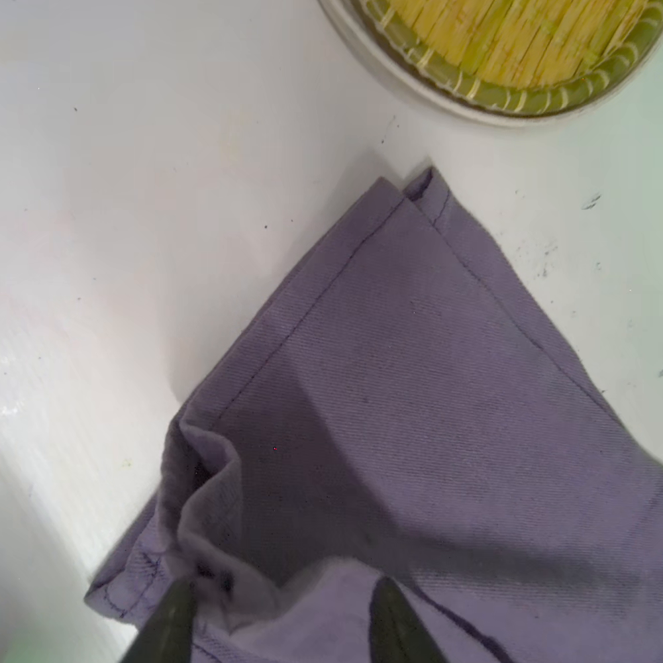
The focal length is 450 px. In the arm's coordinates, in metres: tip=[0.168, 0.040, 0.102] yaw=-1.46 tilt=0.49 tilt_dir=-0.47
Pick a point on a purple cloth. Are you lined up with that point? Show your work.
Purple cloth: at (437, 438)
Going straight down, the gripper lands at: (219, 467)
Error right in the image ≈ 0.104 m
Error up in the image ≈ 0.002 m
Image right, in the arm's axes = (cos(yaw), sin(yaw)) = (cos(-1.46), sin(-1.46)) = (0.111, -0.994)
Image up, in the arm's axes = (-sin(yaw), cos(yaw)) = (0.994, 0.111)
Move = error right × image right + error up × image up = 0.104 × (0.111, -0.994) + 0.002 × (0.994, 0.111) = (0.014, -0.103) m
Target = tip + move = (0.168, 0.040) + (0.014, -0.103) = (0.182, -0.063) m
Distance to move = √(0.014² + (-0.103)²) = 0.104 m
Lined up (within 0.02 m)? 0.104 ≥ 0.02, so no
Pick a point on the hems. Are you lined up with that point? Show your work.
Hems: at (335, 279)
Going straight down, the gripper lands at: (219, 467)
Error right in the image ≈ 0.052 m
Error up in the image ≈ 0.071 m
Image right, in the arm's axes = (cos(yaw), sin(yaw)) = (cos(-1.46), sin(-1.46)) = (0.111, -0.994)
Image up, in the arm's axes = (-sin(yaw), cos(yaw)) = (0.994, 0.111)
Move = error right × image right + error up × image up = 0.052 × (0.111, -0.994) + 0.071 × (0.994, 0.111) = (0.076, -0.044) m
Target = tip + move = (0.168, 0.040) + (0.076, -0.044) = (0.244, -0.004) m
Distance to move = √(0.076² + (-0.044)²) = 0.088 m
Lined up (within 0.02 m)? 0.088 ≥ 0.02, so no
